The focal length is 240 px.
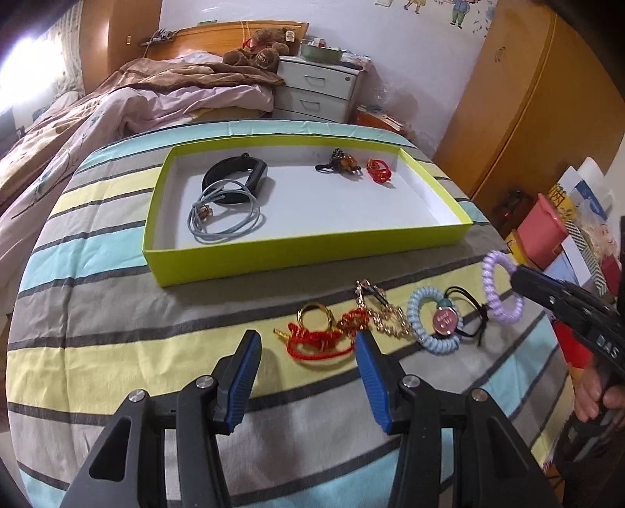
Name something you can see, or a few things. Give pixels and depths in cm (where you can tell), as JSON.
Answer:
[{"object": "yellow-green box", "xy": [297, 254], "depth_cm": 15.4}, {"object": "blue spiral tie", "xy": [434, 324]}, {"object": "gold chain", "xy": [385, 317]}, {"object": "black band", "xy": [234, 176]}, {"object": "striped cloth", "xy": [156, 344], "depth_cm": 11.6}, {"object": "gold ring", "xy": [315, 315]}]

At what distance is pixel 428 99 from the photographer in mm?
1086

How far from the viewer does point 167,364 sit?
0.365ft

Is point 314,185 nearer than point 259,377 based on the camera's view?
No

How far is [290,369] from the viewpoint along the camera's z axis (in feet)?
0.415

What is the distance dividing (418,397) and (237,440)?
91 millimetres

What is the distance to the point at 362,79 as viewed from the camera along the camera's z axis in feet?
3.317

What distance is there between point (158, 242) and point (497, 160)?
100.6 cm

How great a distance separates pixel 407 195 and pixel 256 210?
0.177 m

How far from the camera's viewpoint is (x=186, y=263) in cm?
12.8

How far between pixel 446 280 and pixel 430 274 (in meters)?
0.019

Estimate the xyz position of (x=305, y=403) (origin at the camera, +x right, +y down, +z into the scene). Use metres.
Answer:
(-0.002, 0.070, 0.117)

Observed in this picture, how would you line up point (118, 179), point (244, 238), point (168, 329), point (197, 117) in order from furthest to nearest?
point (197, 117) → point (118, 179) → point (244, 238) → point (168, 329)

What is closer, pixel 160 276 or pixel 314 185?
pixel 160 276

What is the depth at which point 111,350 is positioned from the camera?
0.103m

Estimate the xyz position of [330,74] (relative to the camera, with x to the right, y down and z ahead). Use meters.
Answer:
(0.093, -0.925, 0.829)

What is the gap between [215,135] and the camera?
27.0 centimetres

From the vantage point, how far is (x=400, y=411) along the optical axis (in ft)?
0.215
